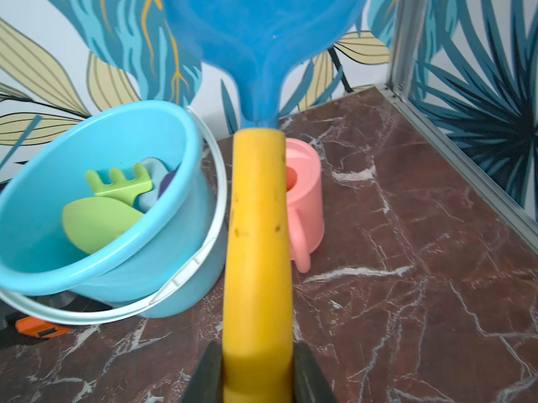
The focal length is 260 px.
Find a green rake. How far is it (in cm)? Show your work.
Position in the image: (121, 183)
Edge pixels: (117, 168), (122, 201)
Size in the image = √((122 - 117)² + (201 - 168)²) = 33 px
Physical size ≈ 4.3 cm
Depth = focal length × physical size / size in the image = 260 × 4.3 / 33 = 33.9 cm
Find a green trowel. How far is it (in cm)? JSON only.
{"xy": [98, 221], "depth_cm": 31.4}
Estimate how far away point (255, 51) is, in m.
0.09
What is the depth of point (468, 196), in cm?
34.1
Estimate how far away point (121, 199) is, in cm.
34.8
